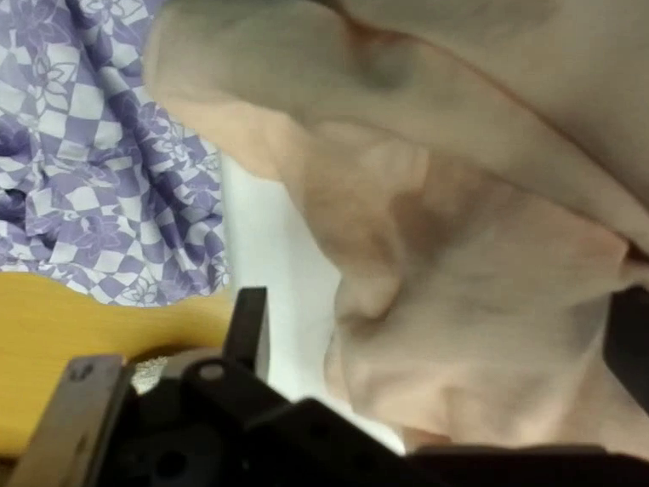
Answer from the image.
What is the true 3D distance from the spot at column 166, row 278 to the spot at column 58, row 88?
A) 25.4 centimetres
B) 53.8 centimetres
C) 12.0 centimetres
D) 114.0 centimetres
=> C
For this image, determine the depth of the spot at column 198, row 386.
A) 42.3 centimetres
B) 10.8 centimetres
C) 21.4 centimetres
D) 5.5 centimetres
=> B
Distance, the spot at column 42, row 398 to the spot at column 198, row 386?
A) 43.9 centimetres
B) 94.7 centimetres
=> A
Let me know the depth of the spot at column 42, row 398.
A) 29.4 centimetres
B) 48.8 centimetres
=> B
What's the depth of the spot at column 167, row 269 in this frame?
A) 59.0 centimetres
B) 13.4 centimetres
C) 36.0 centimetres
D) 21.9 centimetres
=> C
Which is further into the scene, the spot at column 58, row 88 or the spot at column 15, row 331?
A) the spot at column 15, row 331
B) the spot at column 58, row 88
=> A
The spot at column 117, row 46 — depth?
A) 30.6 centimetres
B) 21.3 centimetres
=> A
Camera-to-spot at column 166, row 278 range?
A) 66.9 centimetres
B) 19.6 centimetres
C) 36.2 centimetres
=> C
